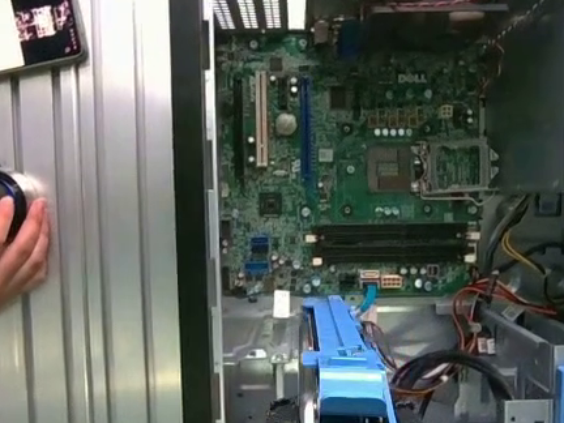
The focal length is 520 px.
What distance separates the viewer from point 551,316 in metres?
0.452

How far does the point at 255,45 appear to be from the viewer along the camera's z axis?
484 mm

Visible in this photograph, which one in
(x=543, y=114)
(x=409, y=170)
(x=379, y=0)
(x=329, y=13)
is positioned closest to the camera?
(x=379, y=0)

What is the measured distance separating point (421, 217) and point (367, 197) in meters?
0.054

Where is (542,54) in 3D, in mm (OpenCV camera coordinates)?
(190, -115, 373)

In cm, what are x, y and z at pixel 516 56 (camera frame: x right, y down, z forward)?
(19.1, -12.6, 41.7)

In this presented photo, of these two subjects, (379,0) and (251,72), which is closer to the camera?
(379,0)

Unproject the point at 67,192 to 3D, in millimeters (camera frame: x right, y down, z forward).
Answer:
(-207, -18, 508)

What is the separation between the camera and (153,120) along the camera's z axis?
0.505 meters

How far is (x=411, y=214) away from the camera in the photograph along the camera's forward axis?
1.593ft

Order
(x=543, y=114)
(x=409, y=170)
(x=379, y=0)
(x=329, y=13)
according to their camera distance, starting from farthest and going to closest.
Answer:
1. (x=409, y=170)
2. (x=329, y=13)
3. (x=543, y=114)
4. (x=379, y=0)

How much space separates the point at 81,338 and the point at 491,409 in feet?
1.291

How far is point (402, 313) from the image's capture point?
19.62 inches

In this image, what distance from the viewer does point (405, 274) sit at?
484 millimetres

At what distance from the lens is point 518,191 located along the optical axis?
1.366ft

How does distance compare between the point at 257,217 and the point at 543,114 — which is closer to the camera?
the point at 543,114

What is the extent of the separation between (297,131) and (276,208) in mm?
74

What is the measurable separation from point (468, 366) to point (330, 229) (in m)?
0.170

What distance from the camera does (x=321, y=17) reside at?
44.0cm

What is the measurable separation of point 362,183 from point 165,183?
18.9 cm

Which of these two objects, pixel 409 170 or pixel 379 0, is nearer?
pixel 379 0

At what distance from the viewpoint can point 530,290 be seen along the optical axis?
490 mm

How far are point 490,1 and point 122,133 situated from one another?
34.0cm
